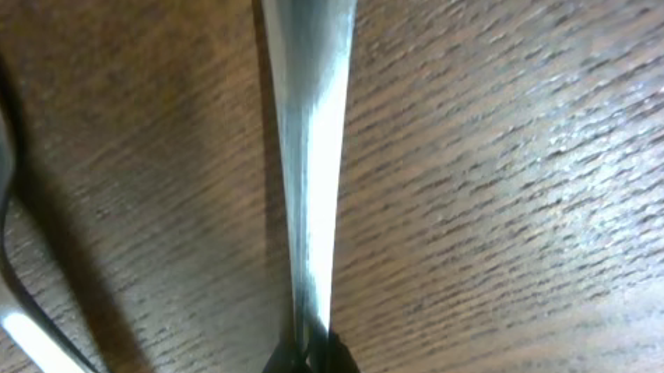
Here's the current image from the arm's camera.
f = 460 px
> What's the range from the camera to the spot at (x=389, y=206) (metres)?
Approximately 0.076m
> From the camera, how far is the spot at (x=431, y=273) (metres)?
Approximately 0.083m
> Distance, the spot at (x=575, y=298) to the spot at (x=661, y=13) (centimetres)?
Approximately 5.1cm
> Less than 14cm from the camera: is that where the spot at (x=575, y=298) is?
Yes
